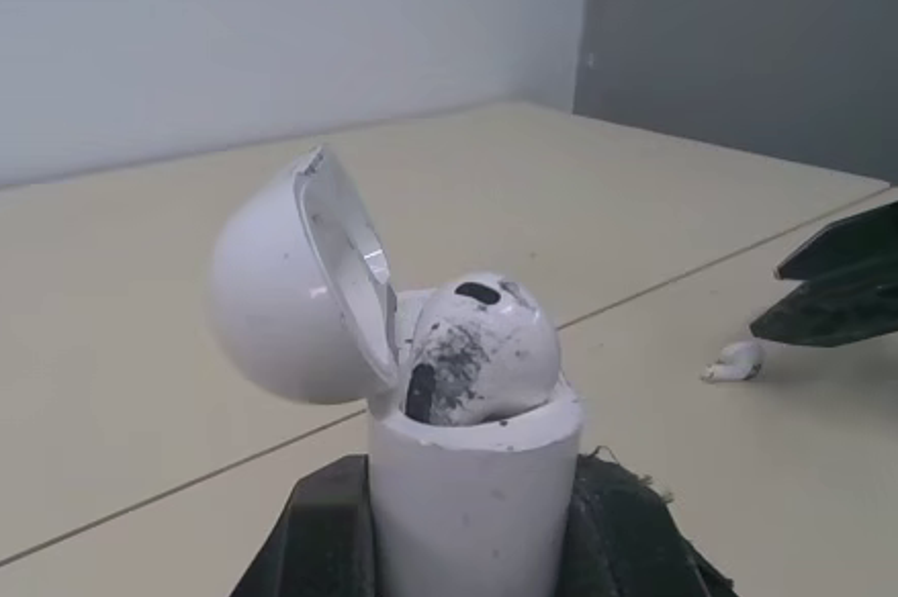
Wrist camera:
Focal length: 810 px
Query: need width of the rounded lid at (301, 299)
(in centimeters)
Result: 1.8 centimeters.
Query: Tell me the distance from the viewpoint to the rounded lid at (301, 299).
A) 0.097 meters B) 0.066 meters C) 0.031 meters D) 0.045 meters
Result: B) 0.066 meters
